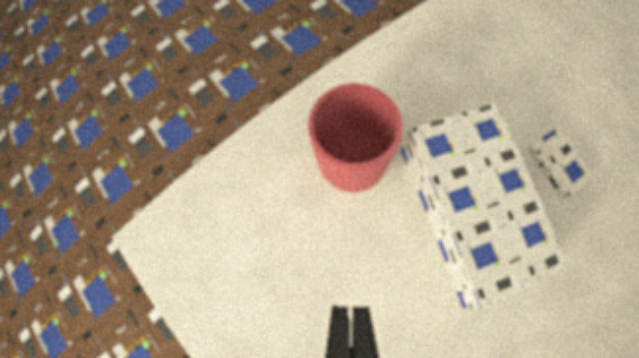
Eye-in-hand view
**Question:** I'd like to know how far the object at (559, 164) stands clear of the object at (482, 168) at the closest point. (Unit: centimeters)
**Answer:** 5.2 cm

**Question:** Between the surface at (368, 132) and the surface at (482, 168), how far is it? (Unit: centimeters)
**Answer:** 15.1 cm

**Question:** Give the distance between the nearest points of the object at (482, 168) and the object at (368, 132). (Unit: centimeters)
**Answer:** 1.3 cm

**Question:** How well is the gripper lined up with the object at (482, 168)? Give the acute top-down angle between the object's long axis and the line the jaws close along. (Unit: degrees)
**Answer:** 70°

